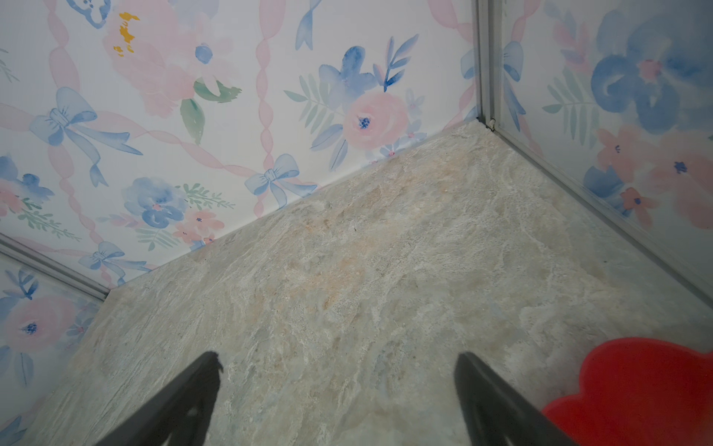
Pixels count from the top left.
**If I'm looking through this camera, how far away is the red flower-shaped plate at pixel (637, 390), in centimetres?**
20.7 cm

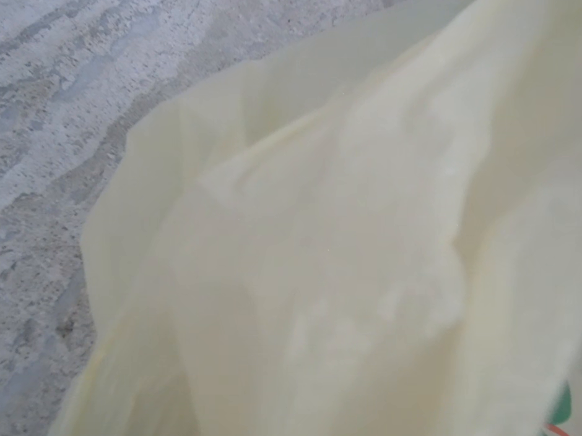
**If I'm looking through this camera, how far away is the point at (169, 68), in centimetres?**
18.3 cm

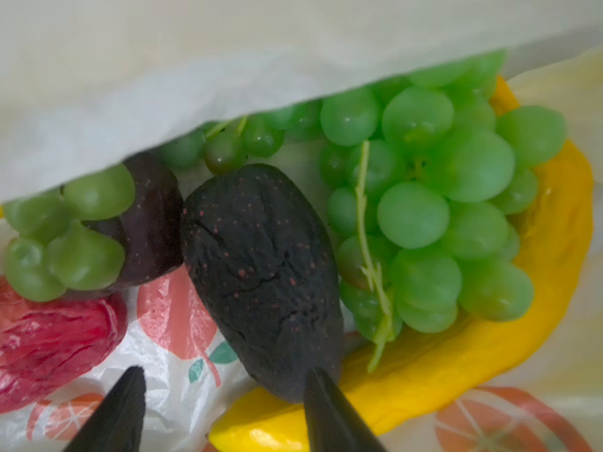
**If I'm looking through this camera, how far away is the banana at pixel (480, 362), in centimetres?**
13.5 cm

